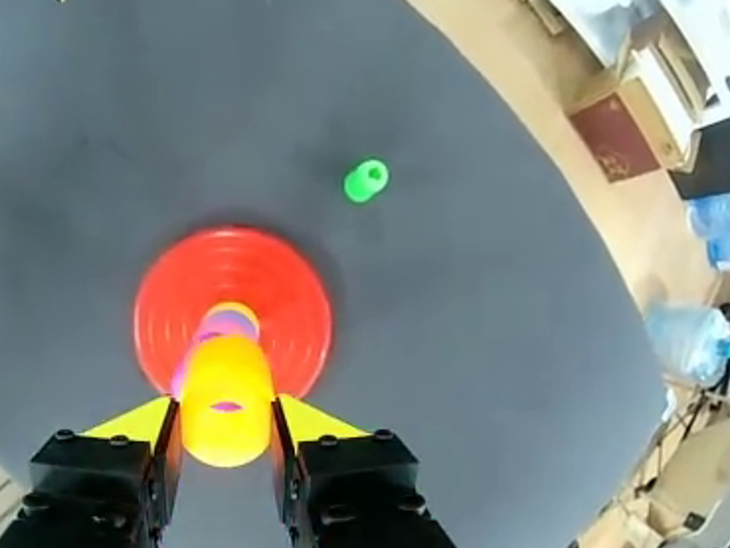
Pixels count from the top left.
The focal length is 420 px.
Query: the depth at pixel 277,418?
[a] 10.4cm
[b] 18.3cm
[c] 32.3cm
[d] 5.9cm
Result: a
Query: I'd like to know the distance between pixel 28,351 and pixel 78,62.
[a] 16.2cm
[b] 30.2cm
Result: b
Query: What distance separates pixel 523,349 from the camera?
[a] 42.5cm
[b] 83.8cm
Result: a
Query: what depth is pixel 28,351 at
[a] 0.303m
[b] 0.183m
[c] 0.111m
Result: a
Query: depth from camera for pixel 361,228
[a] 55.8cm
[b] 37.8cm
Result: b
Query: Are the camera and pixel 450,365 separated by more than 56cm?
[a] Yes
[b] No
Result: b
